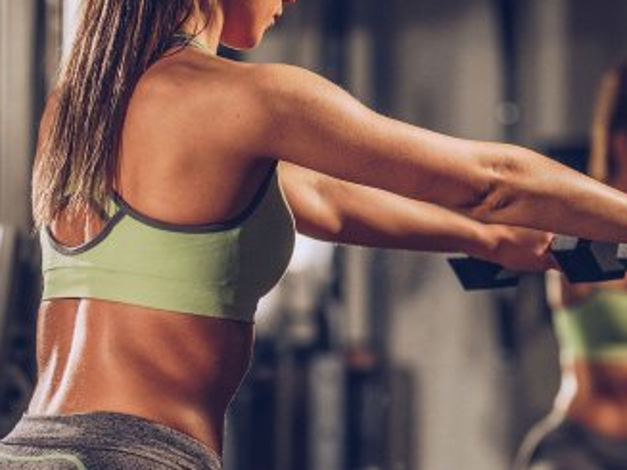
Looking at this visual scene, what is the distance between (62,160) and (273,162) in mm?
234

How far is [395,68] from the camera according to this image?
5.93m

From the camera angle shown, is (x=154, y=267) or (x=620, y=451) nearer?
(x=154, y=267)

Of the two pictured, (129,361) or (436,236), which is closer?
(129,361)

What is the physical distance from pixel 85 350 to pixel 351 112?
380 mm

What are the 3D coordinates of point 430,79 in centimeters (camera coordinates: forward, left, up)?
(588, -46, 61)

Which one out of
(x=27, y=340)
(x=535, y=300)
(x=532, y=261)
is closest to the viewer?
(x=532, y=261)

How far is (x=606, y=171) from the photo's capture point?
362 cm

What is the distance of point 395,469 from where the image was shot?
16.8 feet

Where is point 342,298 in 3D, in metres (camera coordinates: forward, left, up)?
(5.68, -0.11, -0.24)

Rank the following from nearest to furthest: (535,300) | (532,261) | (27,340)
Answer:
1. (532,261)
2. (27,340)
3. (535,300)

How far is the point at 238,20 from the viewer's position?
5.80 ft

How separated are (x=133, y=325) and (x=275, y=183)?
0.22 meters

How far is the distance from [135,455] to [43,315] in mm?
233

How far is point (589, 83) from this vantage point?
5698mm

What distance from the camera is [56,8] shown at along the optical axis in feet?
11.9

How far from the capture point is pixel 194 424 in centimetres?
160

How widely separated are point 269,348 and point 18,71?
93.4 inches

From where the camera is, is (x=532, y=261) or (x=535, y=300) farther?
(x=535, y=300)

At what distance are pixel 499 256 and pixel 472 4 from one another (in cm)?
395

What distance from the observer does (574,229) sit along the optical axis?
1682mm

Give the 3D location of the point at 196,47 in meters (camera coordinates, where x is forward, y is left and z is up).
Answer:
(1.67, 0.13, 0.21)
